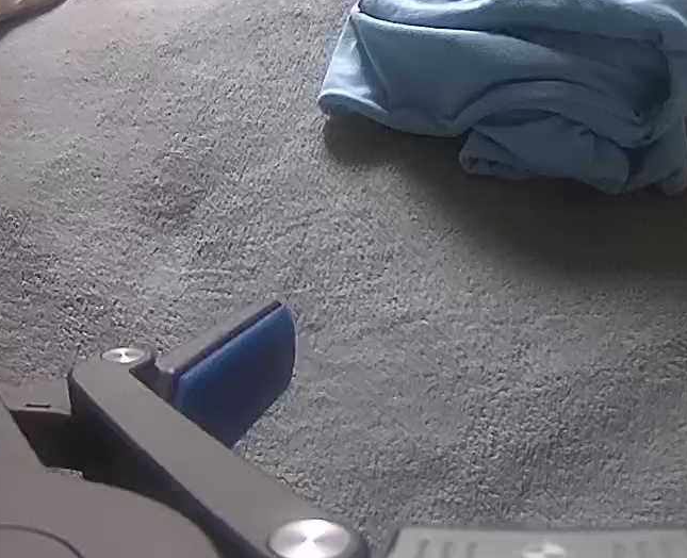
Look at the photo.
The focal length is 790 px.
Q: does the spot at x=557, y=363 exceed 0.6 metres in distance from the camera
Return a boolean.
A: false
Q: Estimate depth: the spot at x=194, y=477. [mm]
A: 73 millimetres
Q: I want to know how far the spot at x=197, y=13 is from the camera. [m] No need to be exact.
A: 0.46 metres
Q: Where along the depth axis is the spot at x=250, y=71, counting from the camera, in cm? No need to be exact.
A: 41 centimetres
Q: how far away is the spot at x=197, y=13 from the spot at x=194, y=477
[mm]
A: 434 millimetres
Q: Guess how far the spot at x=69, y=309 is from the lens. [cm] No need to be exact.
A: 32 centimetres
